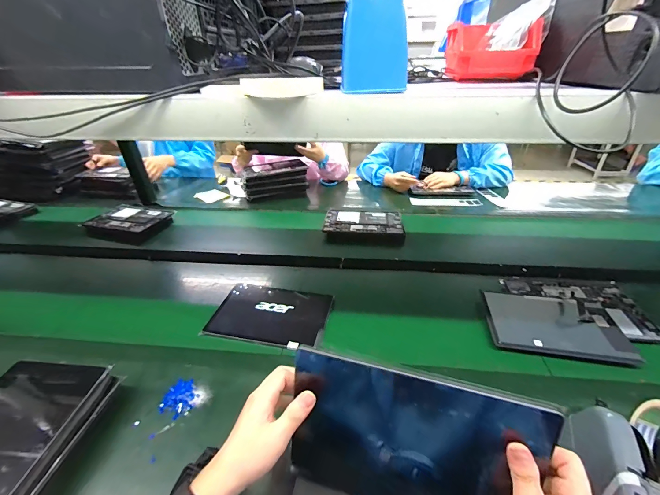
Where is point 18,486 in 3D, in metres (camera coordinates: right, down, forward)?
(-0.388, 0.298, 0.375)

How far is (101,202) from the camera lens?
132.8 cm

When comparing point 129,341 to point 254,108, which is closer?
point 254,108

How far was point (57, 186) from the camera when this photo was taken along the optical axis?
50.35 inches

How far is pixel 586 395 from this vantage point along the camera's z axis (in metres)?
0.505

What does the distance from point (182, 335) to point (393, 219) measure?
28.11 inches

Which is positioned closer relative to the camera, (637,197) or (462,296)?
(462,296)

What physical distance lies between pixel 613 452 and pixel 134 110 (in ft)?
2.178

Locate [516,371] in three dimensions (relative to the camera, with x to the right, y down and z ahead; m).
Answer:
(0.337, 0.225, 0.543)

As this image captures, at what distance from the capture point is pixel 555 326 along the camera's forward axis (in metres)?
0.624

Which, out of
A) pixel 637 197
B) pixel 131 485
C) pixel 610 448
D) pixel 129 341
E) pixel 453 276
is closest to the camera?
pixel 610 448

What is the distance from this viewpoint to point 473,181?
129.8cm

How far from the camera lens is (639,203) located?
142.1 cm

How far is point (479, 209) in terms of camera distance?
1126 mm

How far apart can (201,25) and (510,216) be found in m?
1.109

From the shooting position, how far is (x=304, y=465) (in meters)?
0.601

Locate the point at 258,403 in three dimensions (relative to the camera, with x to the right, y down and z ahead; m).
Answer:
(-0.078, 0.170, 0.328)

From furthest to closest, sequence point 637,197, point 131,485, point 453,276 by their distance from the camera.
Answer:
point 637,197
point 453,276
point 131,485

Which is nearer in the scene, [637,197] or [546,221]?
[546,221]

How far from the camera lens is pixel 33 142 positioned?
1202 millimetres

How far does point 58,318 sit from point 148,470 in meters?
0.455

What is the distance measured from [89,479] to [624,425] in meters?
0.705

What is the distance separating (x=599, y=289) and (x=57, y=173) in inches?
75.57
